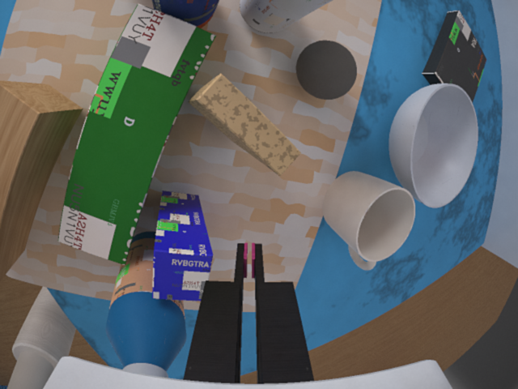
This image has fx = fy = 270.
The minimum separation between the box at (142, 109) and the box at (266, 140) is 0.4 cm.
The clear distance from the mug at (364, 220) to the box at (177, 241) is 13.7 cm.
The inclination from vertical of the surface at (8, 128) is 90°.
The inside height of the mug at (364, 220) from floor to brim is 7.0 cm.
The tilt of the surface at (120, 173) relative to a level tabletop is 0°.
